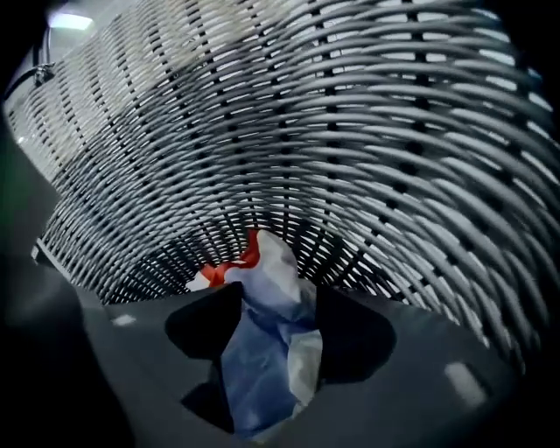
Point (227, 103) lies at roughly 2.9 inches from the camera.
